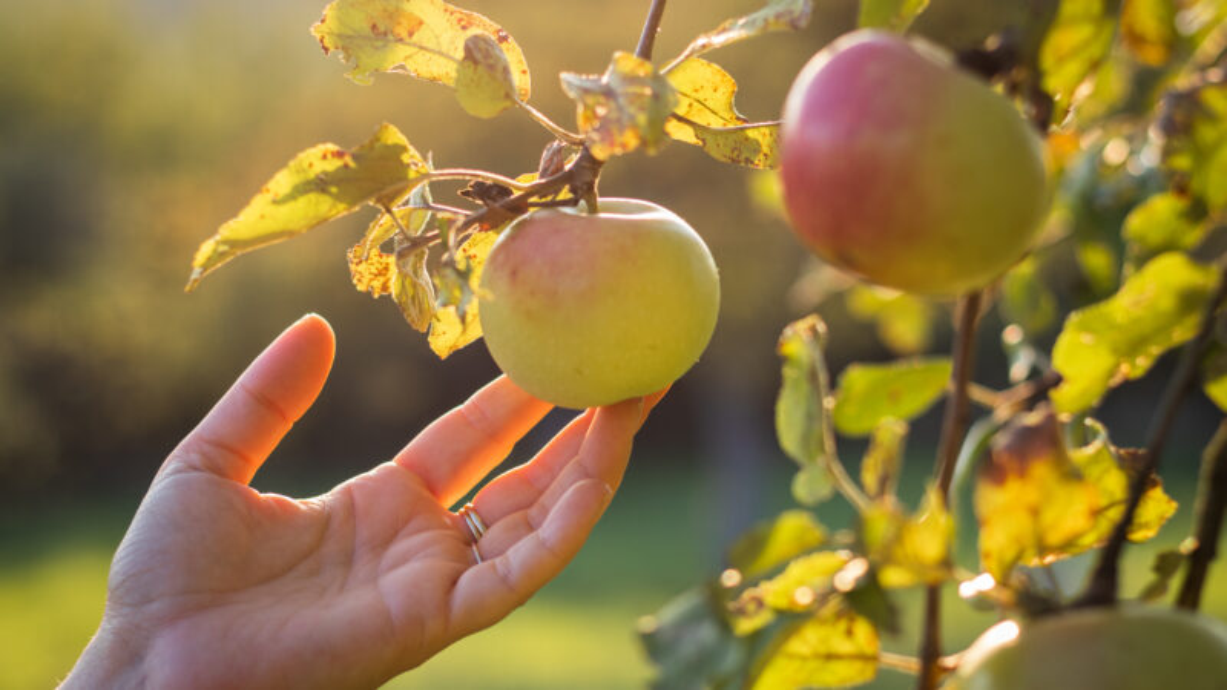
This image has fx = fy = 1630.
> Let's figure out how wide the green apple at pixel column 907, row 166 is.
The green apple at pixel column 907, row 166: about 6.9cm.
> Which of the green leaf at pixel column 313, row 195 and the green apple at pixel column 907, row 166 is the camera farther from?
The green leaf, by depth.
